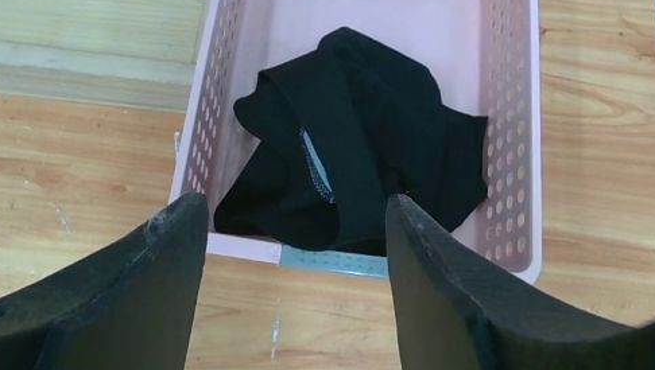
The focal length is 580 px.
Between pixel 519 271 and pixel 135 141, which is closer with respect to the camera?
pixel 519 271

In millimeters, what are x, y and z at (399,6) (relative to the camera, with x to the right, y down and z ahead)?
(58, -145, 457)

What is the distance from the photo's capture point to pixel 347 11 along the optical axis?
451 millimetres

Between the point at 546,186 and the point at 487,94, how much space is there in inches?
3.16

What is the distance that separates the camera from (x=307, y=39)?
1.446 feet

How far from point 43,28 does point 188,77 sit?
13.9 cm

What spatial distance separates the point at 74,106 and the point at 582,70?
0.392m

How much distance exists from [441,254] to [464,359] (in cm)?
3.5

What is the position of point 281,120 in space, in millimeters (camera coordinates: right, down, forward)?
(-27, -38, 336)

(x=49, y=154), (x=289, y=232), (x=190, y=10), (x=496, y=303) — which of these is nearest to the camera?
(x=496, y=303)

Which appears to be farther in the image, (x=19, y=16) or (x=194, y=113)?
(x=19, y=16)

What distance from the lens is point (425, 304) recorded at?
9.1cm

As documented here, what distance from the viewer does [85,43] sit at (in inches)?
16.55

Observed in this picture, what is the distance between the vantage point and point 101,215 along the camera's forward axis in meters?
0.393

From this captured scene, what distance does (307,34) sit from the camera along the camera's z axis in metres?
0.442

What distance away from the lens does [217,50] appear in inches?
14.65

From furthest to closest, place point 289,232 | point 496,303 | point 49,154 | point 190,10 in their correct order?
1. point 190,10
2. point 49,154
3. point 289,232
4. point 496,303

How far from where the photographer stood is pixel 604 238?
424 mm

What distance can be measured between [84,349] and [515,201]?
1.056 ft

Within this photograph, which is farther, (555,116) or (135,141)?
(555,116)

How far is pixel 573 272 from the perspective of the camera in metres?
0.415

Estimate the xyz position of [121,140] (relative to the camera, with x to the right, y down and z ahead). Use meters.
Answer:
(-0.146, -0.032, 0.408)

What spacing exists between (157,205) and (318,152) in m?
0.147
